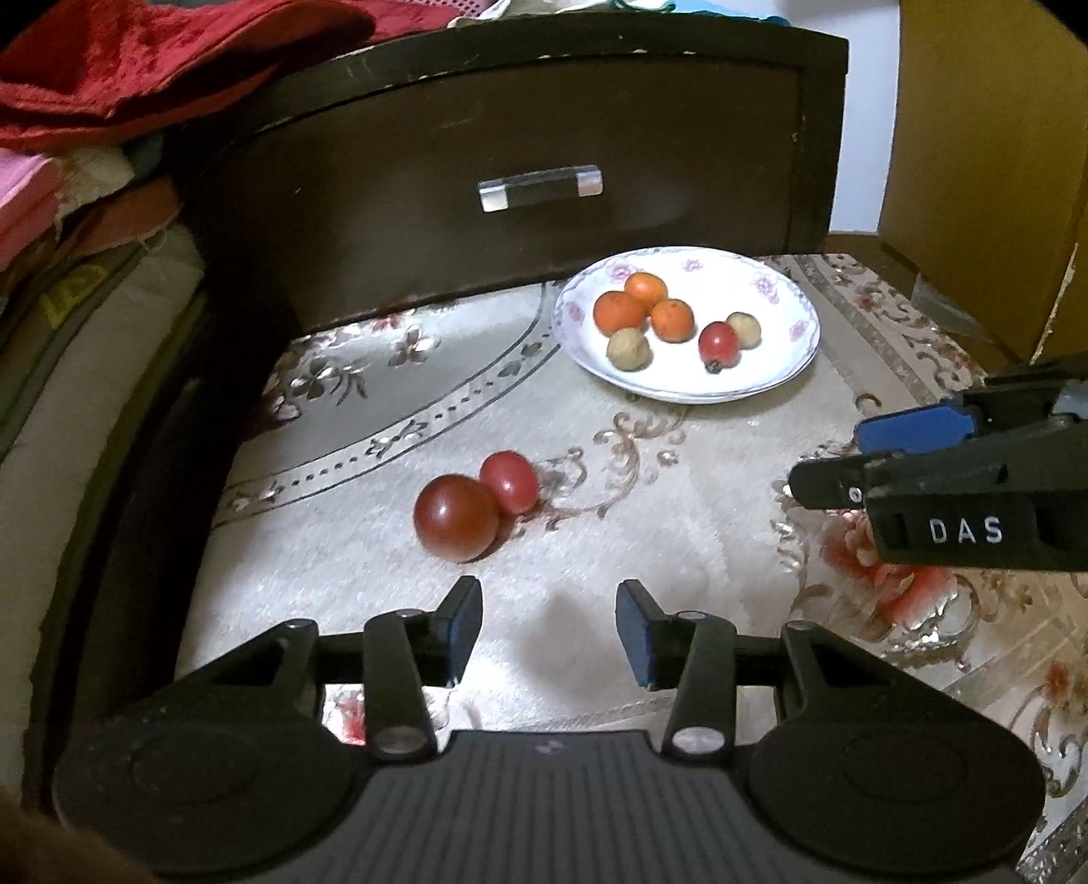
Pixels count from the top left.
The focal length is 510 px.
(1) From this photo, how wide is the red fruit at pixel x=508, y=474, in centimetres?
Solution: The red fruit at pixel x=508, y=474: about 2.4cm.
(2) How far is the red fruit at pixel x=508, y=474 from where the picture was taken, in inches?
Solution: About 9.9in from the camera.
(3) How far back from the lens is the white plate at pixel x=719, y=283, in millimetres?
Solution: Estimated at 356mm.
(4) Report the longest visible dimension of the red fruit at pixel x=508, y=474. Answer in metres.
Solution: I'd guess 0.034m.
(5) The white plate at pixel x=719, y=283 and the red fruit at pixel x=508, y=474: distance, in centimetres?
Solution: Around 23.6cm.
